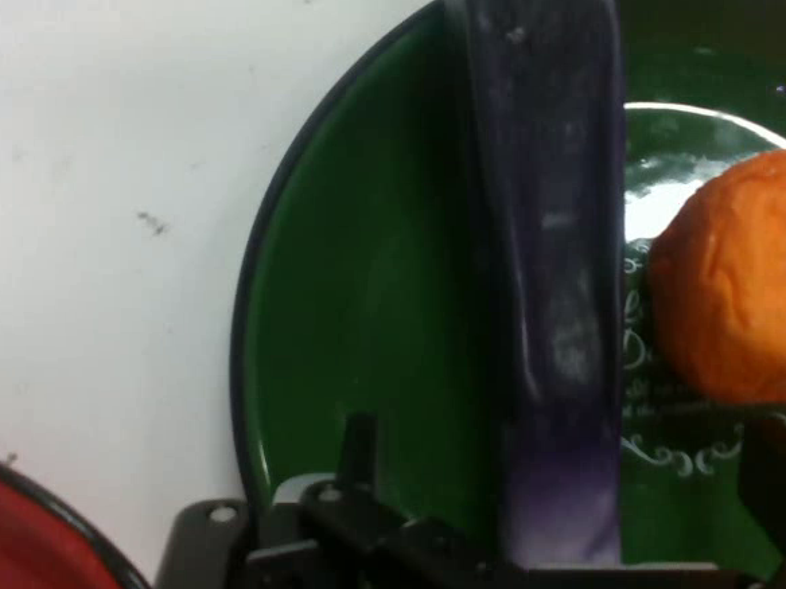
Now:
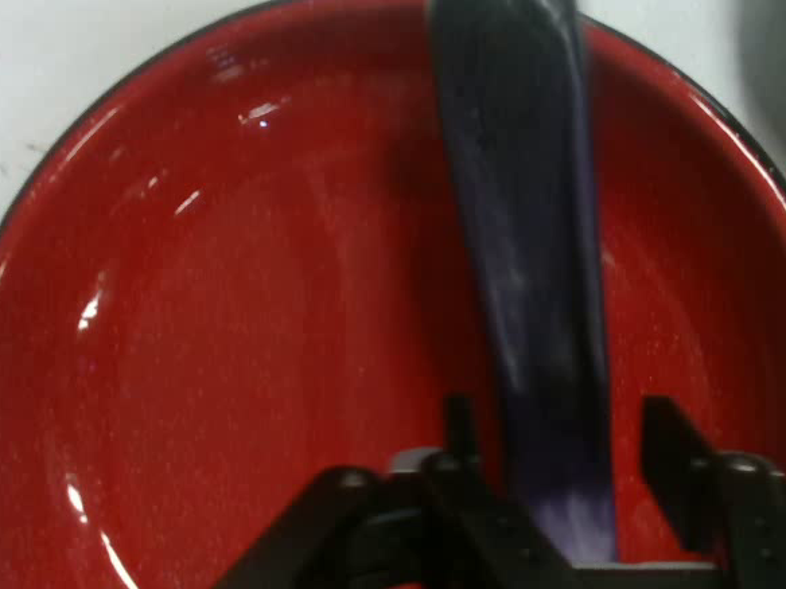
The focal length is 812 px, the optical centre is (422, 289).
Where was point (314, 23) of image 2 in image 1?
out of view
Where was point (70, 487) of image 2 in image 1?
out of view
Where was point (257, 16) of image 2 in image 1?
out of view
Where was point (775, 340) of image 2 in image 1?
out of view
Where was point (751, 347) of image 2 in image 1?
out of view
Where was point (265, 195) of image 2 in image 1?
out of view
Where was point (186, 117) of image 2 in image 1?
out of view
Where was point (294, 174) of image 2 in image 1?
out of view
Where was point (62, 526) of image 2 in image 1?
out of view
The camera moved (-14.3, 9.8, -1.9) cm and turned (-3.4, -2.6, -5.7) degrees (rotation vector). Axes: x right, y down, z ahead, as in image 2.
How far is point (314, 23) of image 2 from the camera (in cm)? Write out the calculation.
In image 1: out of view, so can't triangulate
Estimated depth ≈ 24.2 cm
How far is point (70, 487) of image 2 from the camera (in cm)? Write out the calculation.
In image 1: out of view, so can't triangulate
Estimated depth ≈ 25.3 cm
